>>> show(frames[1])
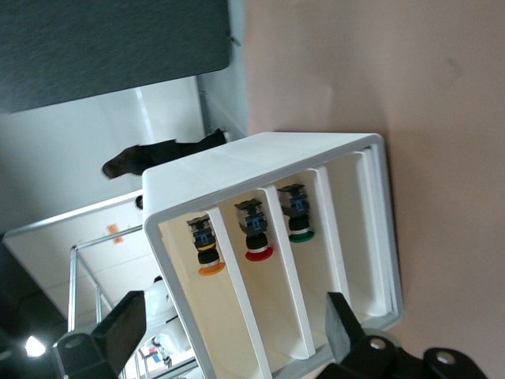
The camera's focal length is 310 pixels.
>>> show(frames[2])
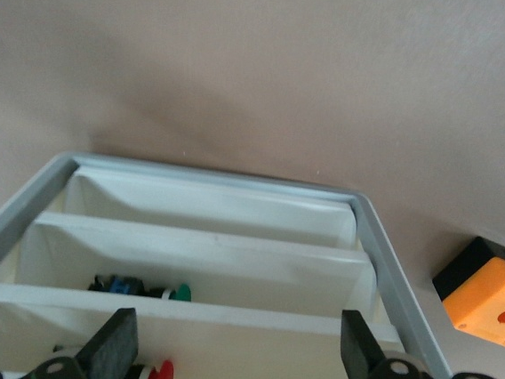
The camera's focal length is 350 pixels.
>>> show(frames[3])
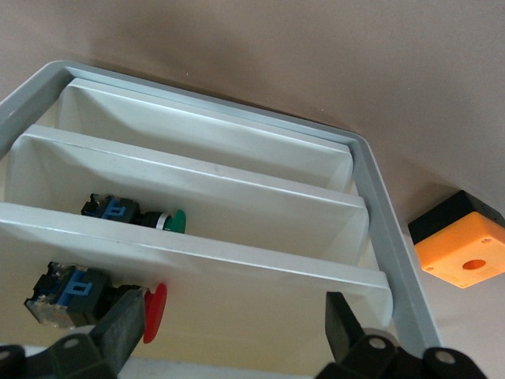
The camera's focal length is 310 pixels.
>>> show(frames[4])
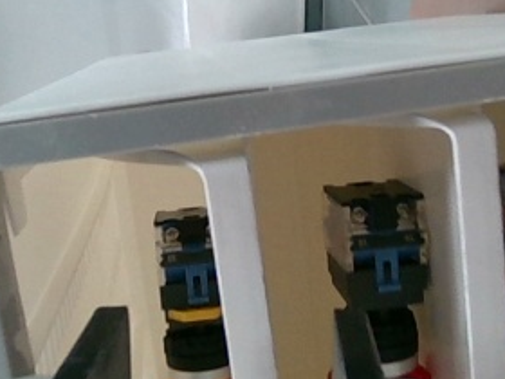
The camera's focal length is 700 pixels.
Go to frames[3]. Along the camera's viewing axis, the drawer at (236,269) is 7.2 inches out.
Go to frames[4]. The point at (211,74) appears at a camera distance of 8.6 inches.
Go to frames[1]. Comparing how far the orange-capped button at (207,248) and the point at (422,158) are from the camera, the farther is the orange-capped button at (207,248).
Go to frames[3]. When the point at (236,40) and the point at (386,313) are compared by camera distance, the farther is the point at (236,40).
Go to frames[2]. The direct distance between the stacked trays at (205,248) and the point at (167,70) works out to 5.8 inches.
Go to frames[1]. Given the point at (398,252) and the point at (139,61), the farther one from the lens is the point at (139,61).
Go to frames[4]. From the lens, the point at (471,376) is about 8.1 inches away.
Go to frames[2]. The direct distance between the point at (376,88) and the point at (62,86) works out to 10.3 inches.
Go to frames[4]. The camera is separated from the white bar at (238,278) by 7.0 inches.
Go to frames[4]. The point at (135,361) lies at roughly 13.1 inches from the camera.
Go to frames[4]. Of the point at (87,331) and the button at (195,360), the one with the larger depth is the button at (195,360).
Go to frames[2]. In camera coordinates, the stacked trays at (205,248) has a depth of 10.1 inches.
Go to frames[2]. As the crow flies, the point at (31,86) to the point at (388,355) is 12.9 inches.
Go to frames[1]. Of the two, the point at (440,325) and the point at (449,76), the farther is the point at (440,325).
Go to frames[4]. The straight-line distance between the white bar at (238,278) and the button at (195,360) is 4.0 inches.
